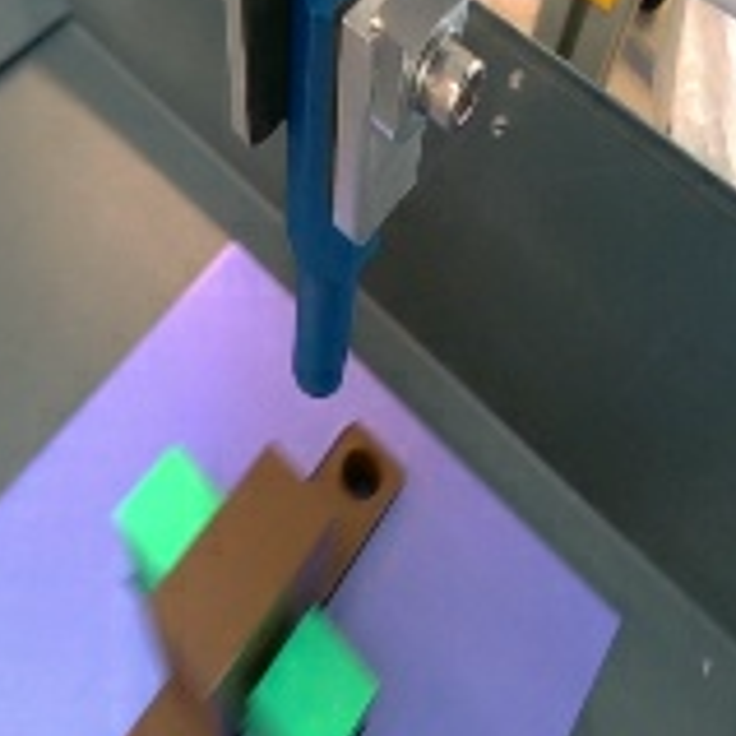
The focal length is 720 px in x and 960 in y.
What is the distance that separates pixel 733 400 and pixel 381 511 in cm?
16.3

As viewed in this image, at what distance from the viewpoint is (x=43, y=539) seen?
0.998 ft

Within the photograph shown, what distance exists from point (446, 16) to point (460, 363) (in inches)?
12.32

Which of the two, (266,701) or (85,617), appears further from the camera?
(85,617)

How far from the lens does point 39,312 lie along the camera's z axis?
40.6cm

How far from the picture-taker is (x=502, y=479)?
408 millimetres

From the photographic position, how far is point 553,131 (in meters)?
0.341

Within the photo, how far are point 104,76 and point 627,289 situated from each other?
35.9cm

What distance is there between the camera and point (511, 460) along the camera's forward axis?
414 millimetres

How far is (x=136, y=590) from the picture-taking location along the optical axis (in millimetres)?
302

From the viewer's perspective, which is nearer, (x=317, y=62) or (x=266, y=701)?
(x=317, y=62)

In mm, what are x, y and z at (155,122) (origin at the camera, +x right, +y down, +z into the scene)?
(-146, -126, 476)

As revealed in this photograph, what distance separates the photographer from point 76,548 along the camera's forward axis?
12.01 inches

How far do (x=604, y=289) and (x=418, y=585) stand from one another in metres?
0.139

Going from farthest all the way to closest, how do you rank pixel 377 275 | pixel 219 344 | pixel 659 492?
pixel 377 275, pixel 659 492, pixel 219 344

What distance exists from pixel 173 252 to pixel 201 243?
18 millimetres

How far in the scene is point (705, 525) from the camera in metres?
0.375

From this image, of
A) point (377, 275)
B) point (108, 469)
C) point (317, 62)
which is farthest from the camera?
point (377, 275)

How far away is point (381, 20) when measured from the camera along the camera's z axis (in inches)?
4.57

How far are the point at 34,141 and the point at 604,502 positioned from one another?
38.8 cm

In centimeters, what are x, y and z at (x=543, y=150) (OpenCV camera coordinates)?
(8.2, -7.7, 34.7)

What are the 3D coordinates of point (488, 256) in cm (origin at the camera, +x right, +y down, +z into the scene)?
(6.2, -4.4, 38.7)

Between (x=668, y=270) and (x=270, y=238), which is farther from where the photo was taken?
(x=270, y=238)
